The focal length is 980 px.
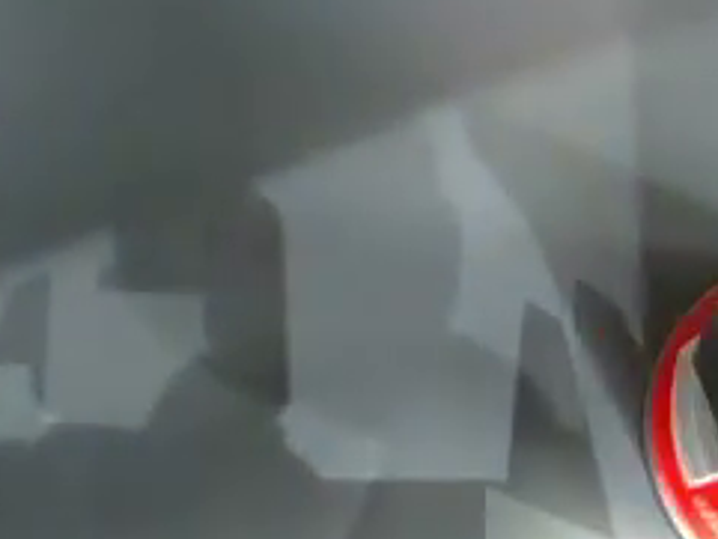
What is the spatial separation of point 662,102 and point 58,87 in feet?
0.379

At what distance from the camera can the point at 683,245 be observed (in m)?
0.188

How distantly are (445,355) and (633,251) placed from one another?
4.1 cm

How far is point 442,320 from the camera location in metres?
0.178

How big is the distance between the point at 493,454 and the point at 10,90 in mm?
112

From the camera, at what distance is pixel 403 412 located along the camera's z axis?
0.171m

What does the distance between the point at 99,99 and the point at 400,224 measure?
62mm

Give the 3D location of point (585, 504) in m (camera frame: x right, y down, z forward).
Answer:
(0.039, 0.041, 0.169)

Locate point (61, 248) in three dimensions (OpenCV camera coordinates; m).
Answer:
(-0.054, -0.004, 0.174)

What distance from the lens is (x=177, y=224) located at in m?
0.178

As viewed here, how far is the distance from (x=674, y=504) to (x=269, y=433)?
69mm

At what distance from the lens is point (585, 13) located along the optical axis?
204 millimetres

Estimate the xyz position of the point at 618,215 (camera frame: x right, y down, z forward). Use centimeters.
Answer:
(4.7, -0.9, 18.9)

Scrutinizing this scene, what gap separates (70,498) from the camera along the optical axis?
158 mm

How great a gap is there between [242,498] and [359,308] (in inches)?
1.58

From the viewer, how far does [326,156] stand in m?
0.186

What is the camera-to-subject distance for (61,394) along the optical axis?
0.165m

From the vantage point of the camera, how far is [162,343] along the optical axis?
0.170m
